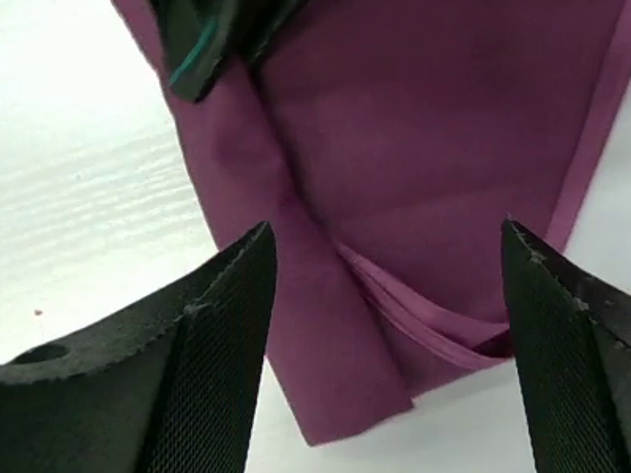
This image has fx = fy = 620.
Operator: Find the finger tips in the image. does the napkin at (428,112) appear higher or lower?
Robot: higher
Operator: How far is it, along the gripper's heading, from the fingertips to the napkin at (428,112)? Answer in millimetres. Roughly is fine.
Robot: 85 mm
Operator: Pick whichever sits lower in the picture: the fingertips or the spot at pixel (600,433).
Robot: the spot at pixel (600,433)
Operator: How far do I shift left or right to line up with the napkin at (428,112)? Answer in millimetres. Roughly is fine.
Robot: right: 16 mm
